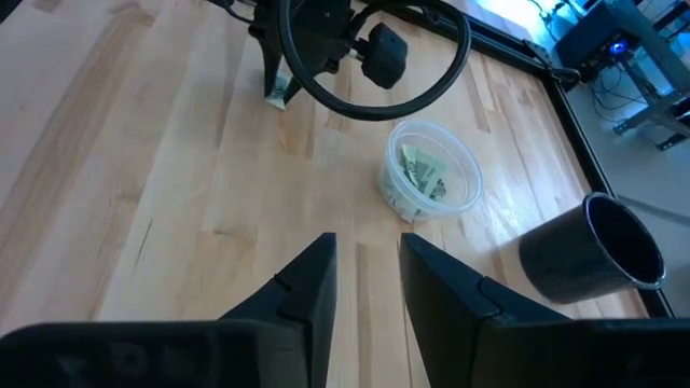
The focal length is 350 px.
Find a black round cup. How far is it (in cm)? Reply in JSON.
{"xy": [593, 253], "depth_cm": 31.9}
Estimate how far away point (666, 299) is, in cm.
43.3
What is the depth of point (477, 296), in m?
0.07
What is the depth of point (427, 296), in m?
0.08
